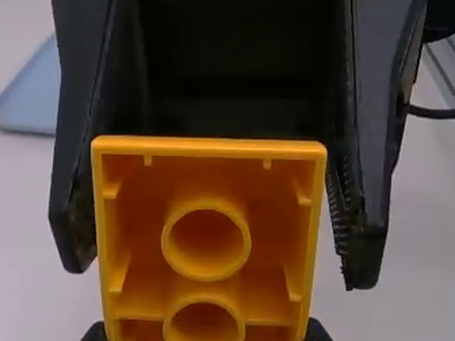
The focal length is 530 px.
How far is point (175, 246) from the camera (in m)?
0.080
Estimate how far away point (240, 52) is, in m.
0.145
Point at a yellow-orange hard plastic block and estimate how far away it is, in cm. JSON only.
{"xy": [209, 222], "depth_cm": 8.4}
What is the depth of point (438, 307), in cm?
39.8
